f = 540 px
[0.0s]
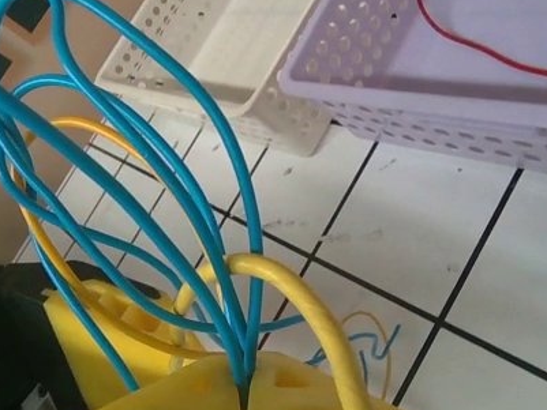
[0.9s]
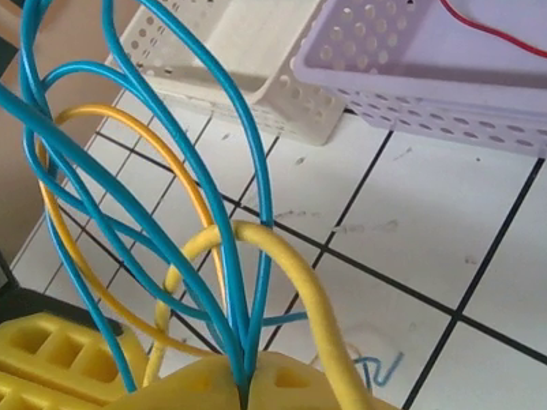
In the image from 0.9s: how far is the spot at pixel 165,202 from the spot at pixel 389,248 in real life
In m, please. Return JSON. {"value_m": 0.239}
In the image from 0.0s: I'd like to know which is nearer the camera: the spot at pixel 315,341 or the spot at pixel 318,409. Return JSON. {"value": "spot at pixel 318,409"}
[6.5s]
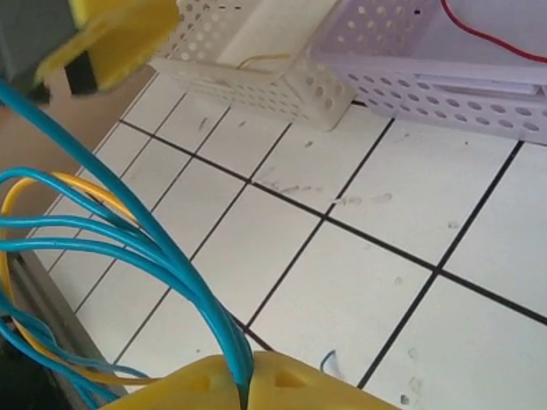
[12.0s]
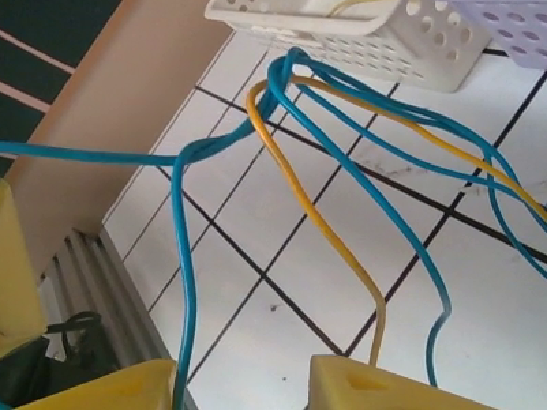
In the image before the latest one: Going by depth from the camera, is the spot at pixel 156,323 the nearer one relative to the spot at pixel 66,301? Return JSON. {"value": true}
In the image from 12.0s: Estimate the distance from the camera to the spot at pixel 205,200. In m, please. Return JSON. {"value_m": 0.493}
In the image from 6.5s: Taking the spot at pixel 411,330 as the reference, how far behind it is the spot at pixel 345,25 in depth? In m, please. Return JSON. {"value_m": 0.070}
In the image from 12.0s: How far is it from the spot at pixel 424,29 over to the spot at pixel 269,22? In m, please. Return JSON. {"value_m": 0.123}
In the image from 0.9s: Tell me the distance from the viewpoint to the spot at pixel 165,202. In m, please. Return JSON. {"value_m": 0.498}
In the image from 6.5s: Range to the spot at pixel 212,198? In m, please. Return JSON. {"value_m": 0.495}
